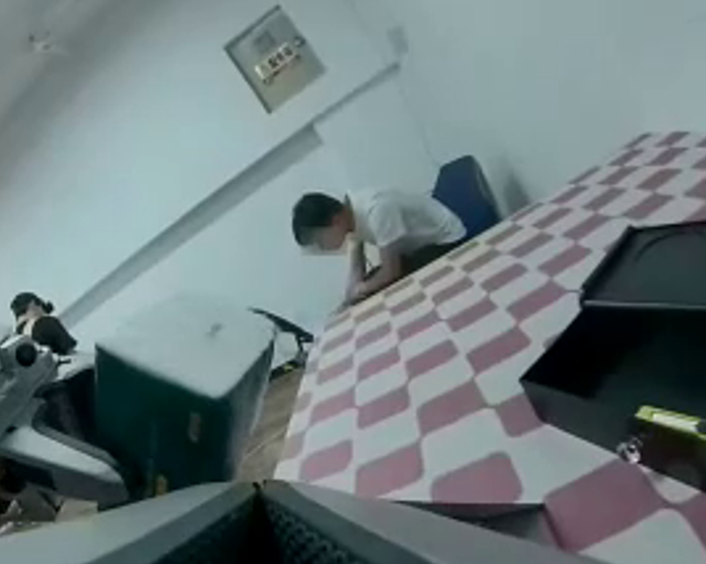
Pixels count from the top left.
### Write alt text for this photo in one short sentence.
A tilted view of a white-walled room where someone sits leaning over a table with a checkered surface.

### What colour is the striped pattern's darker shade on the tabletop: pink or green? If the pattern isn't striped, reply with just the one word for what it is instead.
Checkered

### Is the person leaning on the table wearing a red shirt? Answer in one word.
No

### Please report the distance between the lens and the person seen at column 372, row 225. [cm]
171 cm

